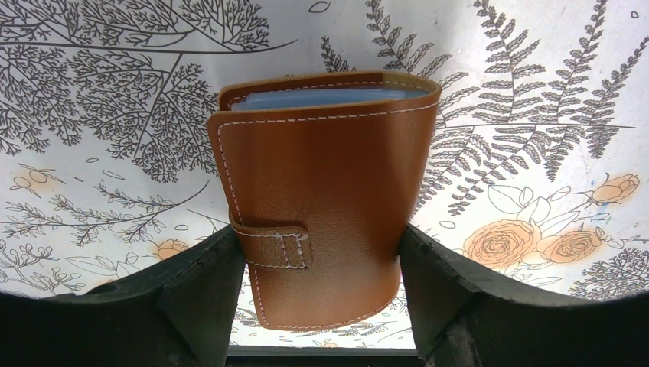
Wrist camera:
* **farther object (the strap at pixel (275, 246) | the card holder at pixel (321, 137)):** The strap.
* **gripper opening for the card holder at pixel (321, 137):** 6.9cm.
